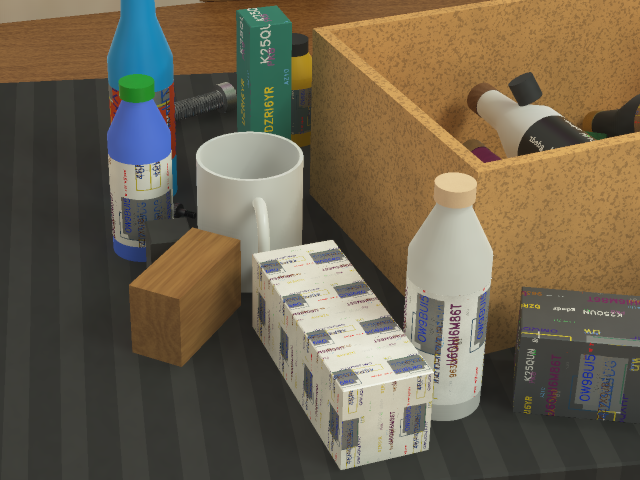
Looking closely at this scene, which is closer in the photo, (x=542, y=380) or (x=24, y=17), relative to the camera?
(x=542, y=380)

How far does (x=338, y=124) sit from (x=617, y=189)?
27.5 centimetres

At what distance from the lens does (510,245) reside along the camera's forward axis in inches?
45.32

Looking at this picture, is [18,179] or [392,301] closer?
[392,301]

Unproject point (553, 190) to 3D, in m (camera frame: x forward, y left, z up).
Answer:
(1.143, -0.180, 0.038)

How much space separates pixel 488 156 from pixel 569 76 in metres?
0.147

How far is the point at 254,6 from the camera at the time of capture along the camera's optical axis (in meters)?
4.279

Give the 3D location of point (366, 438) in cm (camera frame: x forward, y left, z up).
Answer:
(105.9, -3.3, -14.2)

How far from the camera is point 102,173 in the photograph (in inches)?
57.08

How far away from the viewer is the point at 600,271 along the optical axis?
3.959 feet

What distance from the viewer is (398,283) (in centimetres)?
127.4

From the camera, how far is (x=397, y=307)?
1.253 m

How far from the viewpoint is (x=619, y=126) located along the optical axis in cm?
141.0

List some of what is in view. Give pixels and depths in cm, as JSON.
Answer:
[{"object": "bottle", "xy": [138, 166], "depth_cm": 126.0}, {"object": "mug", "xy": [251, 201], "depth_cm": 122.3}]

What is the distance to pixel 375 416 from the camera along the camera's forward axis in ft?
3.452

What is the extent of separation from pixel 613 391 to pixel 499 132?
317 mm

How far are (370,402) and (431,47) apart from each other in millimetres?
457

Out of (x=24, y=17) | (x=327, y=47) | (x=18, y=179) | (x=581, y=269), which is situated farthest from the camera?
(x=24, y=17)
